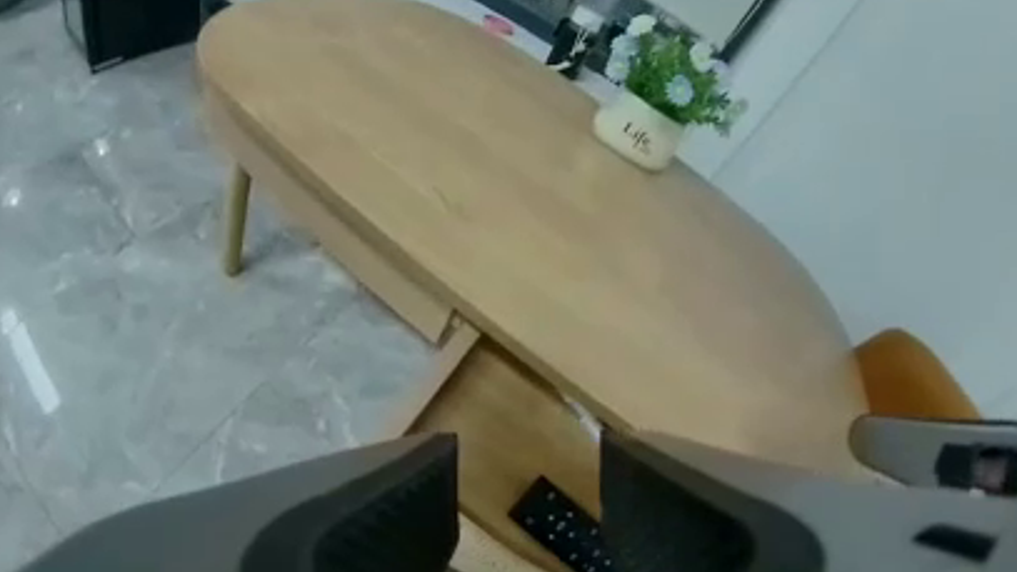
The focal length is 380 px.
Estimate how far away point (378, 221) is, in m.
0.252
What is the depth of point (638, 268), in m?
0.347
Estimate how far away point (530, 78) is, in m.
0.559
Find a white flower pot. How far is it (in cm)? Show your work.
Location: (628, 123)
Opposite edges: (600, 107), (674, 154)
Apparent size = sqrt((674 - 600)^2 + (154 - 107)^2) = 88 px
Real size ≈ 12.0 cm
Depth = focal length * real size / apparent size = 380 * 12.0 / 88 = 51.8 cm
